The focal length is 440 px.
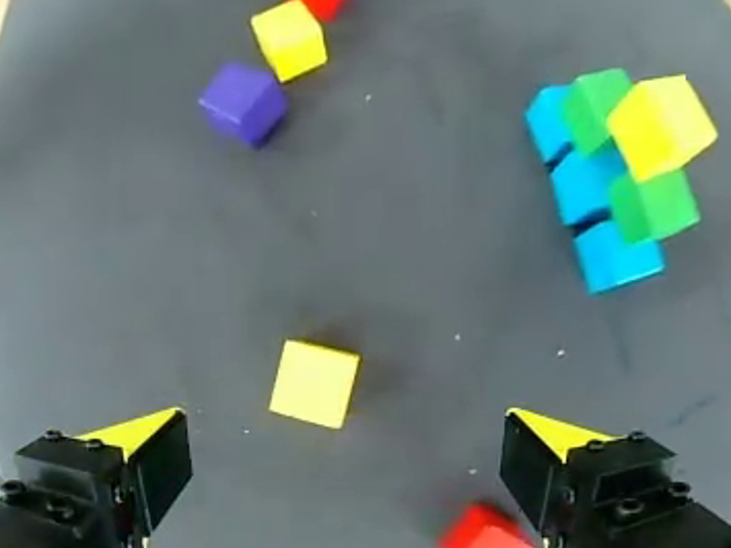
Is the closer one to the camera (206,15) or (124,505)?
(124,505)

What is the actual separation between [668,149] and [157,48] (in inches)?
11.51

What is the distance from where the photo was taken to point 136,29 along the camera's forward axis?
24.3cm

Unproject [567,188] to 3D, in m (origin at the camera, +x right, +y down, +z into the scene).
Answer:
(0.101, -0.042, 0.199)

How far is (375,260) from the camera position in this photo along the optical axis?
207 mm

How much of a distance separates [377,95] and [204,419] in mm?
191

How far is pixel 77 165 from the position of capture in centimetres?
22.4

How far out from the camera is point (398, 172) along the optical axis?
8.45 inches

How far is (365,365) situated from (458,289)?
5.6 cm

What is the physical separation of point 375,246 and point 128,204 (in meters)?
0.141

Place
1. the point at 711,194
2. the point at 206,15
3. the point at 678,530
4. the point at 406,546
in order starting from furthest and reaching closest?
the point at 206,15, the point at 711,194, the point at 406,546, the point at 678,530

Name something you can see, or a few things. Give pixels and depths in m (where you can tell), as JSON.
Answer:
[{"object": "red cube", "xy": [489, 546], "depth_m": 0.152}, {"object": "pyramid", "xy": [616, 174]}]

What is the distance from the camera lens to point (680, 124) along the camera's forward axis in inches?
4.83

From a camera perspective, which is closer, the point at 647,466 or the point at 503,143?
the point at 647,466

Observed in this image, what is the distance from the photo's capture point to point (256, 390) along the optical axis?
7.79 inches

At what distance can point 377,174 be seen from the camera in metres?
0.215

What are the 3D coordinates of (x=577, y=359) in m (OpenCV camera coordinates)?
(0.105, 0.043, 0.195)

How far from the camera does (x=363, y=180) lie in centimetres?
21.4
